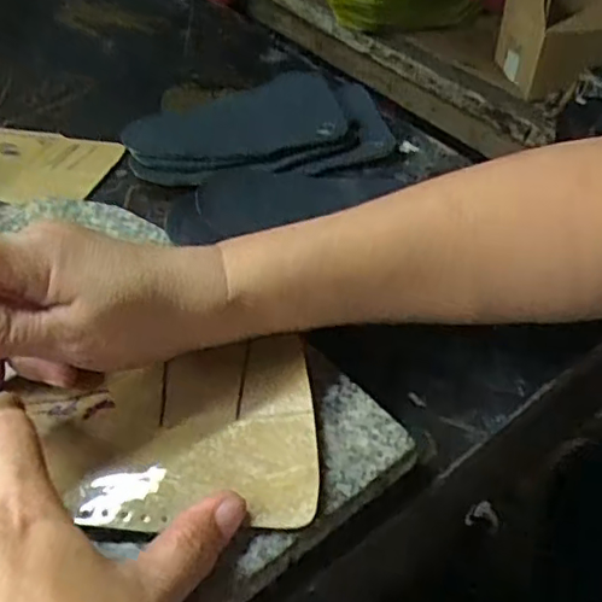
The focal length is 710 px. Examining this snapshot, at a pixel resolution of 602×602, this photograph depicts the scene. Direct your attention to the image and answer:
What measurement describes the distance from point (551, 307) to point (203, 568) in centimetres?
18.1

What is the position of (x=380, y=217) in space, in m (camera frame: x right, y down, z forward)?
(0.035, -0.036, 0.307)

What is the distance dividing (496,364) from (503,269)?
0.204 ft

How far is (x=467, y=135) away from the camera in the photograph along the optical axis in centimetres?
108.2

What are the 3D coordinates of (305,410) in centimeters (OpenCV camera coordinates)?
(0.2, 4.5, 29.7)

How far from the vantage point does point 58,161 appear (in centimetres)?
46.8

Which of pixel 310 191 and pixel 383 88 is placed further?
pixel 383 88

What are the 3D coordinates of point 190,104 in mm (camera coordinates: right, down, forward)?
(-81, -143, 504)

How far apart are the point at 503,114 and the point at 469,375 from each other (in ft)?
2.544

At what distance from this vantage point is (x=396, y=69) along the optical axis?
3.757 ft

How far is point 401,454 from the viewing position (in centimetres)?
29.3

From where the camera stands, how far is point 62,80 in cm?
55.1

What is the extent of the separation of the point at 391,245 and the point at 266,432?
9.3cm

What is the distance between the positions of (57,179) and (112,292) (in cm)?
21.9

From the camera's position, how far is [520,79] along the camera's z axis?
1.026 m

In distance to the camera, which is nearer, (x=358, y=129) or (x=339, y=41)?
(x=358, y=129)

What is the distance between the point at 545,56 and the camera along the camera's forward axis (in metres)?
0.963

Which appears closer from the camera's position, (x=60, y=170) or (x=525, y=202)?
(x=525, y=202)

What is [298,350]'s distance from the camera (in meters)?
0.317

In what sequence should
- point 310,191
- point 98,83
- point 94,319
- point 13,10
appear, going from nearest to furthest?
point 94,319
point 310,191
point 98,83
point 13,10

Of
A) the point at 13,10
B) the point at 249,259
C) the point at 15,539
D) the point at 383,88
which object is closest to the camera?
the point at 15,539

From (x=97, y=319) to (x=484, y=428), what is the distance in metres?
0.175

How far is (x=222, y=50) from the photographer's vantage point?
56.7 cm
